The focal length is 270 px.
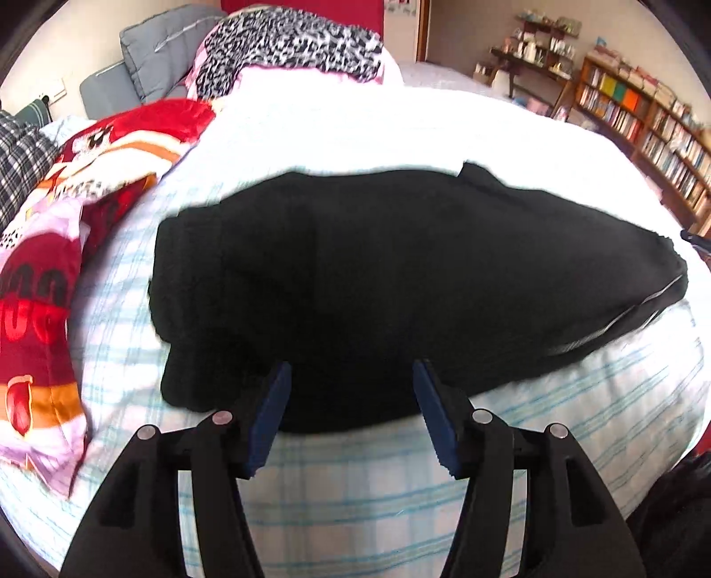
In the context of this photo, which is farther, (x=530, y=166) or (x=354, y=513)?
(x=530, y=166)

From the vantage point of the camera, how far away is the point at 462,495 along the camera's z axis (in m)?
0.117

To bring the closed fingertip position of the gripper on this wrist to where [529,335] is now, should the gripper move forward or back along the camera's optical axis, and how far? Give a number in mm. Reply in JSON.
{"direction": "forward", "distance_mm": 28}

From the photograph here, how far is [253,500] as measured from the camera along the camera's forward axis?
111mm

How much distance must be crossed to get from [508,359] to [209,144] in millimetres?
483

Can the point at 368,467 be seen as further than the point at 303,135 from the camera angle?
No

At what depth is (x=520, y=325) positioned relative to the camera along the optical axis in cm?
16.0

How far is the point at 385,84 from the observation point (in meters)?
0.756

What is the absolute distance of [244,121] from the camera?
0.404 meters

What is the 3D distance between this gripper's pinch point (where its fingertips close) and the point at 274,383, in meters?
0.046

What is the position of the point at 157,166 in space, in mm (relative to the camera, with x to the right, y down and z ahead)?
(-280, -183, 290)

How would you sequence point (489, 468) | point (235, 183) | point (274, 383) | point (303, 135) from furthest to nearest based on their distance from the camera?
point (303, 135), point (235, 183), point (274, 383), point (489, 468)

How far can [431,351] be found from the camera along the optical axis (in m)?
0.151

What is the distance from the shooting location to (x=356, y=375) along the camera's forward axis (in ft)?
0.471

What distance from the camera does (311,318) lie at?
0.145 metres

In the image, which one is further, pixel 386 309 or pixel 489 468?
pixel 386 309

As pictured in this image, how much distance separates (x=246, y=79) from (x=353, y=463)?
100.6 cm

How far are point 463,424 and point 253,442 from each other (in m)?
0.062

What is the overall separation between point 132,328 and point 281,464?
0.539 ft

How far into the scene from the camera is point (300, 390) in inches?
5.49

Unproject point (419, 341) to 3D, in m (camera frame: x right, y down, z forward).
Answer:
(0.038, 0.027, 0.151)

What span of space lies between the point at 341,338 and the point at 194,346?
83 mm

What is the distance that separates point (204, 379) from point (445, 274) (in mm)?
158

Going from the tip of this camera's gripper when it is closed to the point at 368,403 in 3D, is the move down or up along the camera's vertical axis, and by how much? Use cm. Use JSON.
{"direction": "down", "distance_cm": 2.6}

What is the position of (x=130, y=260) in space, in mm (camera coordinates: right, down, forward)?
(-227, -33, 211)

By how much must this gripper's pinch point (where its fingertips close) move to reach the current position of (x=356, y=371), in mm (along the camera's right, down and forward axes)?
(3, 8, 13)

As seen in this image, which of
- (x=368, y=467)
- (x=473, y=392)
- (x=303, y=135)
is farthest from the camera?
(x=303, y=135)
